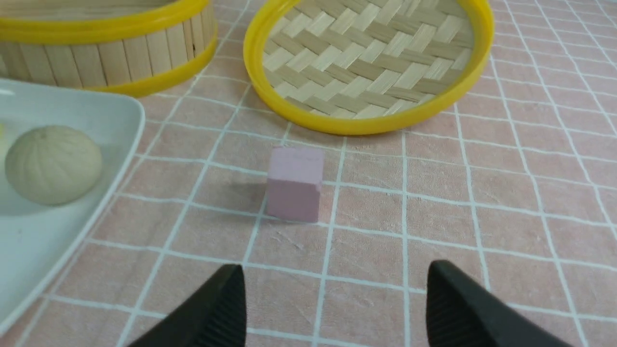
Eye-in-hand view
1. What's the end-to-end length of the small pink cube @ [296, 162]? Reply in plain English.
The estimate for the length of the small pink cube @ [296, 162] is 1.9 inches.
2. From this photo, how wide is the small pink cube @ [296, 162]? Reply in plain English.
The small pink cube @ [296, 162] measures 1.3 inches across.
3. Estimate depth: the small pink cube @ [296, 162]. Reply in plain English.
The depth of the small pink cube @ [296, 162] is 11.0 inches.
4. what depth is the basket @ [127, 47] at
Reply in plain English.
Seen from the camera, the basket @ [127, 47] lies at a depth of 13.8 inches.
